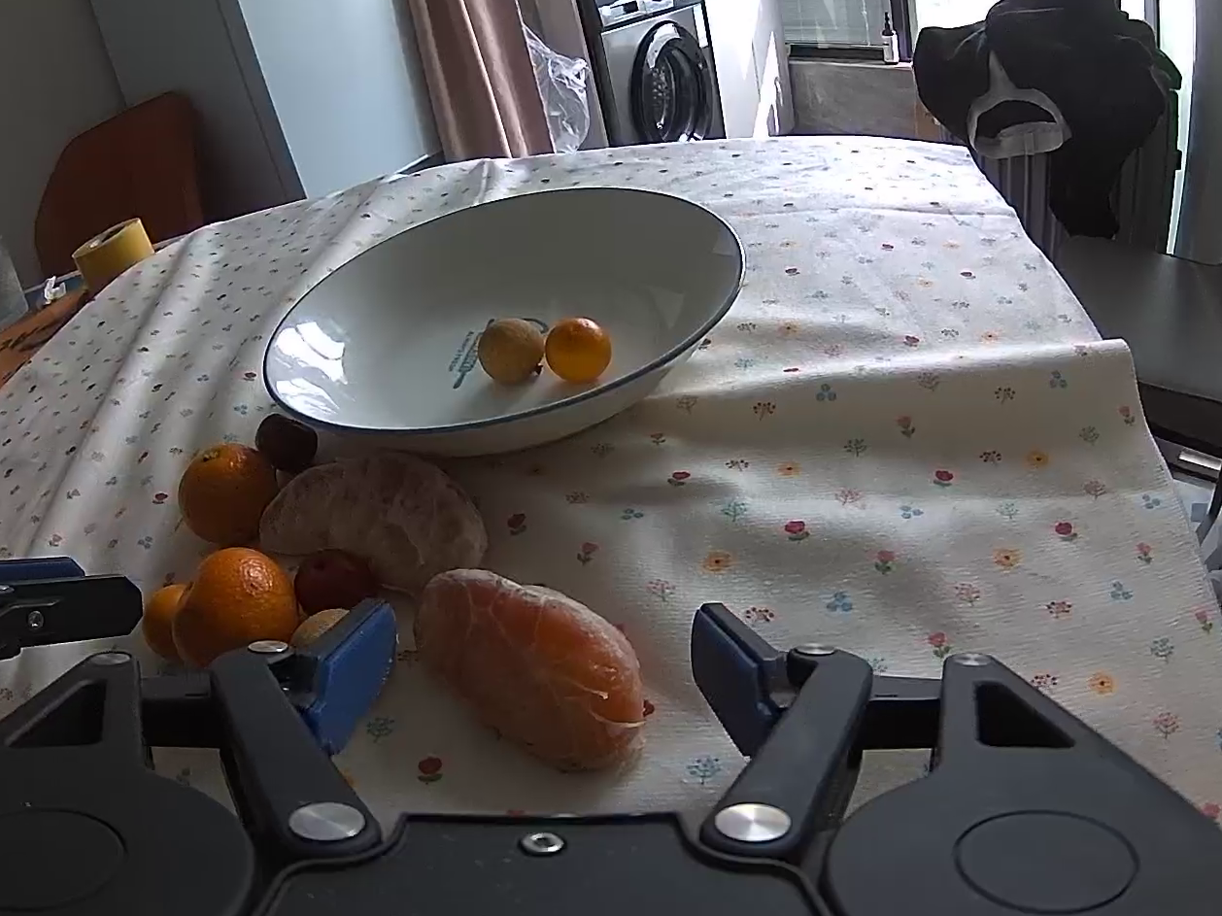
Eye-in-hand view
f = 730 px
Let's figure out how wide the peeled orange fruit at pixel x=531, y=666 is.
Answer:
4.0 centimetres
Could you estimate how far the peeled orange fruit at pixel x=531, y=666 is from the camera?
Answer:
17.2 centimetres
